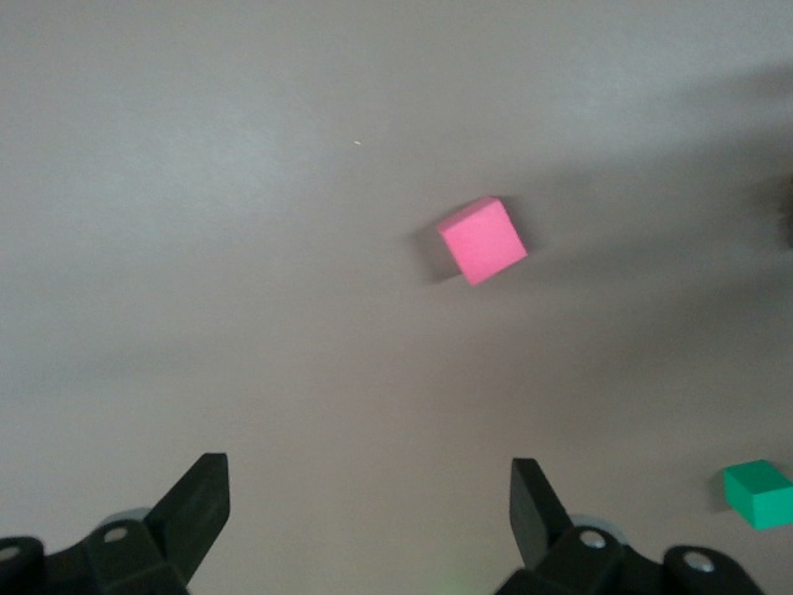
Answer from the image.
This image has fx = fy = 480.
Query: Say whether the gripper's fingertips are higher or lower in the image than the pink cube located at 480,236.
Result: The gripper's fingertips are lower in the image.
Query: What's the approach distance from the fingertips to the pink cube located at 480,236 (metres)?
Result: Approx. 0.288 metres.
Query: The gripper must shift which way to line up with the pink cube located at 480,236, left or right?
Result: The pink cube located at 480,236? right.
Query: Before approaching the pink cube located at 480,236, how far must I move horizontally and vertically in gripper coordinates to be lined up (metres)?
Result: Go 0.083 metres right and 0.099 metres up.
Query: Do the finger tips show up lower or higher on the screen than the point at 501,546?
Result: The finger tips are higher in the picture.
